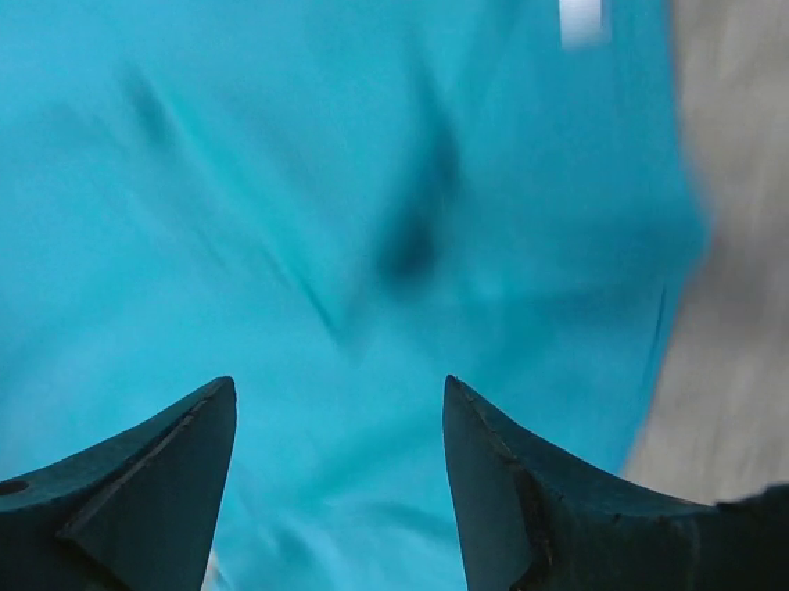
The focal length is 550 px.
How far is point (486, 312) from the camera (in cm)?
19.5
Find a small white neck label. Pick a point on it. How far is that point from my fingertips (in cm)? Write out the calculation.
Where the fingertips would meet: at (336, 391), depth ≈ 14.9 cm
Small white neck label: at (581, 14), depth ≈ 15.5 cm
Forward = object depth - fingertip depth = 15.5 - 14.9 = 0.6 cm
Right of the fingertips ≈ 7.0 cm
Down from the fingertips ≈ -10.7 cm
Total distance = √(forward² + right² + down²) = √(0.6² + 7.0² + (-10.7)²) = 12.8 cm
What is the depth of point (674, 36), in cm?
14.9
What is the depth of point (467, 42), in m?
0.17
